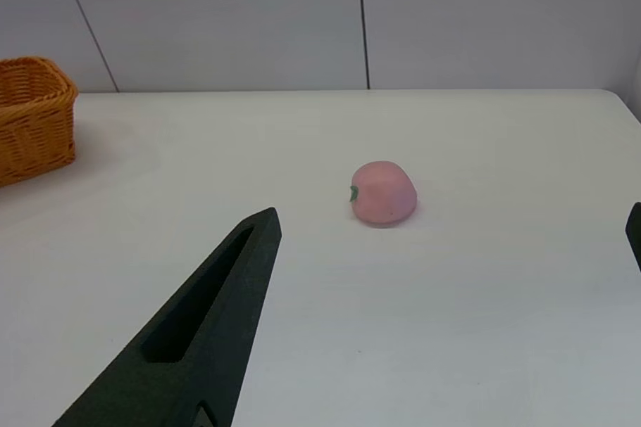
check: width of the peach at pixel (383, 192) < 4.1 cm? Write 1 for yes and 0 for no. 0
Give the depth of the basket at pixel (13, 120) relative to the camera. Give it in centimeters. 46.6 cm.
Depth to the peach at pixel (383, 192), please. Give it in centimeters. 42.7 cm.
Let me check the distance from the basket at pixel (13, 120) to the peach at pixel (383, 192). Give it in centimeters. 40.9 cm.
